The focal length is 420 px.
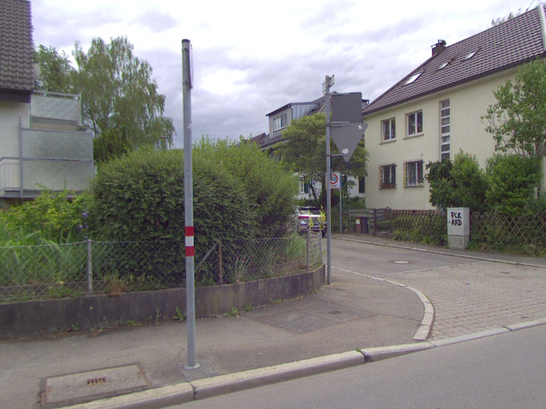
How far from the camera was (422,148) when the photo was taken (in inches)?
904

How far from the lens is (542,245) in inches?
526

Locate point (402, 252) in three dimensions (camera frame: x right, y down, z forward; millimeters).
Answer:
(4326, 1533, 14055)

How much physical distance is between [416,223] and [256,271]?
12757 mm

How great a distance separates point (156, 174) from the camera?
5.70 meters

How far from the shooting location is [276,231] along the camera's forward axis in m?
7.51

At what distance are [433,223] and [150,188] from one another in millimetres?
13844

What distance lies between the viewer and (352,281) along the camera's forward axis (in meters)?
8.45

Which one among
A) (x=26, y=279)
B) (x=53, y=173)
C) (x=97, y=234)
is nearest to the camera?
(x=26, y=279)

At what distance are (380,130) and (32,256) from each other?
23.6m

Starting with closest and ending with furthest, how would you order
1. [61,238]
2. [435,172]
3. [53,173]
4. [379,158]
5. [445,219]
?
[61,238] < [53,173] < [445,219] < [435,172] < [379,158]

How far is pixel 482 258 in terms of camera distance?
12613 millimetres

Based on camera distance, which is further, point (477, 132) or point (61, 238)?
point (477, 132)

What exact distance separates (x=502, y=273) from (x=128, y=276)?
9005 mm

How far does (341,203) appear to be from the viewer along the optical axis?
24832mm

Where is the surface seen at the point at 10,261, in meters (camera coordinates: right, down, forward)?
(-3.08, 0.65, 5.06)

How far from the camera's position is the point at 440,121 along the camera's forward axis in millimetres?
22024

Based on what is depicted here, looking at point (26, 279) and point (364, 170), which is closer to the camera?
point (26, 279)

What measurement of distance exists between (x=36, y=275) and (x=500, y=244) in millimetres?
14055

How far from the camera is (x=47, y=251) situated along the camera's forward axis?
5.49m

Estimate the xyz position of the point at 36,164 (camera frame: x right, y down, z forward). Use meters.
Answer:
(-7.08, -1.16, 12.94)

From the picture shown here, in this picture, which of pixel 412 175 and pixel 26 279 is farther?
pixel 412 175

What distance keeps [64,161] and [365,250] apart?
10.2m
